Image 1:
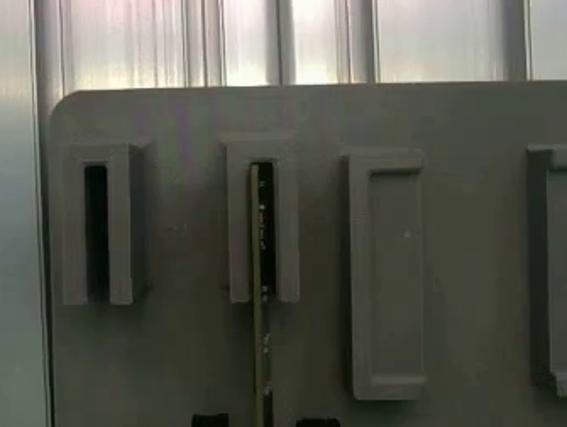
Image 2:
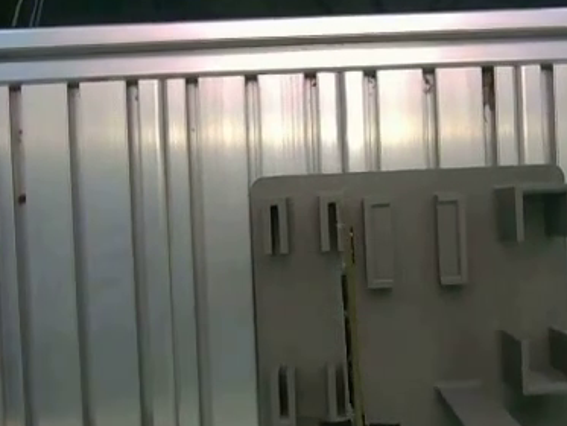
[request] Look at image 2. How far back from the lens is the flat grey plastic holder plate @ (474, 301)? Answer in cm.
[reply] 38.9 centimeters
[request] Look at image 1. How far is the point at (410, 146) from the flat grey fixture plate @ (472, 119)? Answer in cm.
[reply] 1.7 centimeters
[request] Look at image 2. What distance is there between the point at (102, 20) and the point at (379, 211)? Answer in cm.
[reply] 108.7 centimeters
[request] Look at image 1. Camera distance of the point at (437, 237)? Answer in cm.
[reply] 17.1 centimeters
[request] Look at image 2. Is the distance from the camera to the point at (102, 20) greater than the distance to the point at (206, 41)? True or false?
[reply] true
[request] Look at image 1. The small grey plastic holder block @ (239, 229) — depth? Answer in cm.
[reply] 15.4 centimeters
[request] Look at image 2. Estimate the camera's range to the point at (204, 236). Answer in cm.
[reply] 41.0 centimeters
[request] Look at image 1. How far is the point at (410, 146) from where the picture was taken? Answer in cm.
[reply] 16.9 centimeters
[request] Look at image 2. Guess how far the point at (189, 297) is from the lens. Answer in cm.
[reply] 40.8 centimeters
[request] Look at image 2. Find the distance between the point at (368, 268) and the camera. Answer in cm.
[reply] 38.1 centimeters
